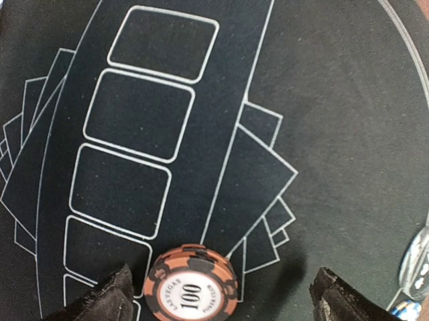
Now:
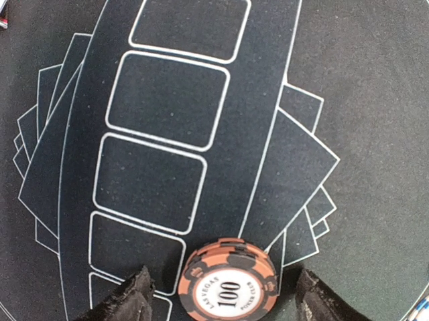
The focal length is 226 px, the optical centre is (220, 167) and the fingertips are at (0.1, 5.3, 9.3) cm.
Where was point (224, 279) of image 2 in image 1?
[186, 281]
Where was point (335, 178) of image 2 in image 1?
[293, 190]
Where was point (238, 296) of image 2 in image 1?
[199, 299]
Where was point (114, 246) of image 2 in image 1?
[87, 249]
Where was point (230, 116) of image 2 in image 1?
[194, 132]
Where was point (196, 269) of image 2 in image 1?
[160, 271]
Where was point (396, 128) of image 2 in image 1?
[356, 143]
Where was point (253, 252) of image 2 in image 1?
[212, 257]
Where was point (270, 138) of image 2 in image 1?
[230, 152]
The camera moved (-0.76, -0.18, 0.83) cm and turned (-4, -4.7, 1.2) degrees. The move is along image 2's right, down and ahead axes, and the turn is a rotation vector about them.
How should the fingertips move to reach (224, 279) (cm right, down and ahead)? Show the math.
Match in image 1: (186, 281)
Lens distortion: too large to triangulate
Estimated depth ≈ 7.9 cm
Right of the camera ≈ 0.2 cm
Down from the camera ≈ 4.2 cm
From the fingertips = (right, down, depth) − fingertips = (0.2, 4.2, 7.9) − (0.1, 5.3, 9.3) = (0.1, -1.1, -1.4) cm
Between the fingers? maybe
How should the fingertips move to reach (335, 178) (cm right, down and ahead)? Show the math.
Match in image 1: (293, 190)
Lens distortion: too large to triangulate
Estimated depth ≈ 8.7 cm
Right of the camera ≈ 4.8 cm
Down from the camera ≈ 0.5 cm
From the fingertips = (right, down, depth) − fingertips = (4.8, 0.5, 8.7) − (0.1, 5.3, 9.3) = (4.7, -4.8, -0.6) cm
Between the fingers? no
